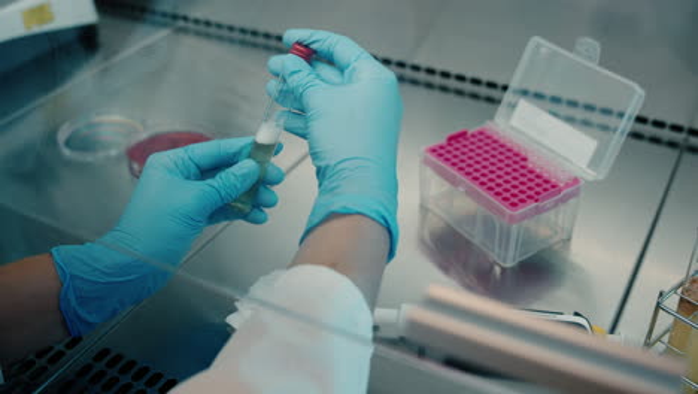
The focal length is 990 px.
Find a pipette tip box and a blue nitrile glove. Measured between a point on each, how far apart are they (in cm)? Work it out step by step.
Pipette tip box: pixel (531, 154), depth ~ 94.4 cm
Blue nitrile glove: pixel (157, 229), depth ~ 79.6 cm
Offset across the image ~ 33.3 cm
Depth offset = 94.4 - 79.6 = 14.8 cm
Straight-line distance = sqrt(offset across the image**2 + depth offset**2) = sqrt(33.3**2 + 14.8**2) = 36.4 cm
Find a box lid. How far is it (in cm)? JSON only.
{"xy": [568, 106], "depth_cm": 100.3}
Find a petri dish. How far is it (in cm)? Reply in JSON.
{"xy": [160, 145], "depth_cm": 96.0}
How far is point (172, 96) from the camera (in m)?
1.059
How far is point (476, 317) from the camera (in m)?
0.587
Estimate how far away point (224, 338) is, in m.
0.662
